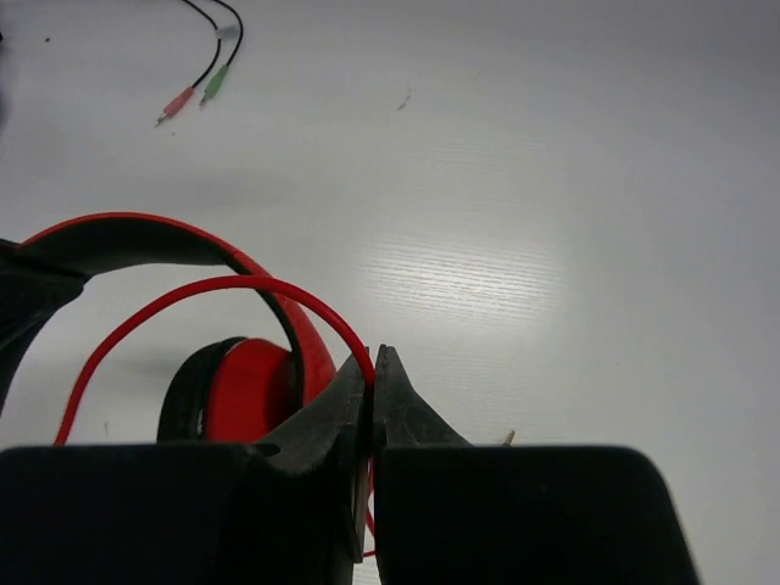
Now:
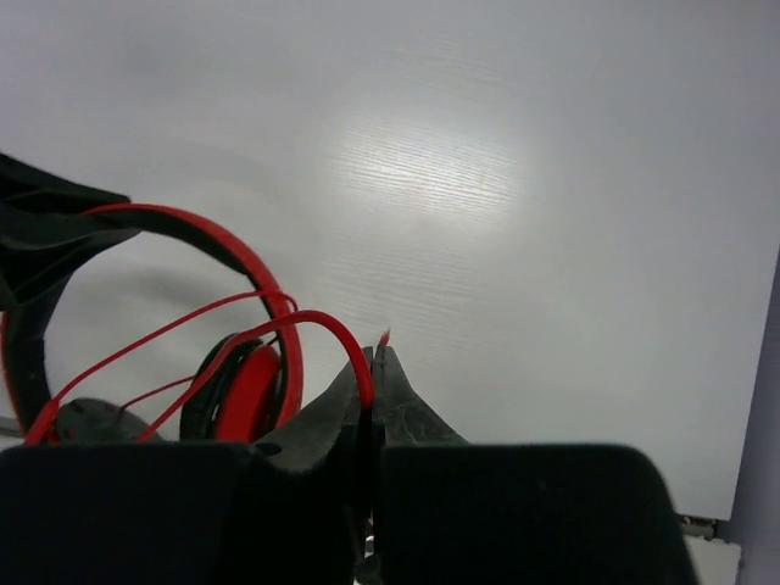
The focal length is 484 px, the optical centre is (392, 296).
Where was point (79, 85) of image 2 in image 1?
[99, 290]
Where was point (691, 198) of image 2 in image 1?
[761, 327]
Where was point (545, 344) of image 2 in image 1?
hidden
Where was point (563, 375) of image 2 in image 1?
hidden
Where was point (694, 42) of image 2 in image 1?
[725, 164]
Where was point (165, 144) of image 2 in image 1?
[183, 339]
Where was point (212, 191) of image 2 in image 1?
hidden
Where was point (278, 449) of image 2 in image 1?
on the gripper
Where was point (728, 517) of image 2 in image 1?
out of view
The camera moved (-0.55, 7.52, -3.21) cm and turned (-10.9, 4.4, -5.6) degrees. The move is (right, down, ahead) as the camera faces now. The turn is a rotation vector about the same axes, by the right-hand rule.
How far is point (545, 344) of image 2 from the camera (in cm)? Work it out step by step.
Same point in image 1: hidden, so can't triangulate
Estimated depth: about 46.5 cm
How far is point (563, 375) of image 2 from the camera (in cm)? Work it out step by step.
Same point in image 1: hidden, so can't triangulate
Estimated depth: about 46.8 cm
